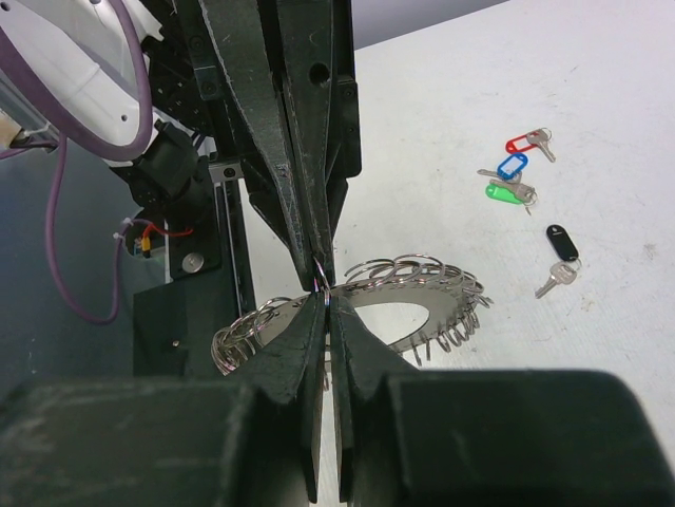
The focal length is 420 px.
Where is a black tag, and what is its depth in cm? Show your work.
Position in the image: (559, 238)
Edges: (551, 225), (572, 260)
Apparent span = √((572 - 551)² + (260 - 225)²) = 41 px
Physical span ≈ 4.7 cm
Depth = focal length · physical span / apparent span = 420 · 4.7 / 41 = 48.1 cm
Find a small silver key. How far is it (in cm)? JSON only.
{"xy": [563, 275], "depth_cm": 44.8}
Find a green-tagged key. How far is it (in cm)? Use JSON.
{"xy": [496, 192], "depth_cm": 51.3}
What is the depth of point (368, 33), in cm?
72.1
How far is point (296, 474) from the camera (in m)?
0.063
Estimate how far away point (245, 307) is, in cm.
50.5
